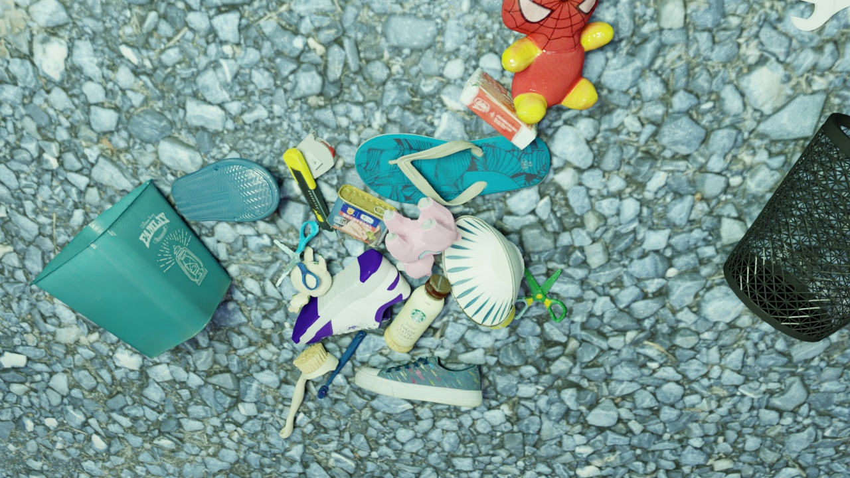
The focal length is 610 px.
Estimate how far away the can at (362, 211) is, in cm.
96.7
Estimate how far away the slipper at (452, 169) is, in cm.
90.9
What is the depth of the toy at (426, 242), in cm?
94.2
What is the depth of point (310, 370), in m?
1.149
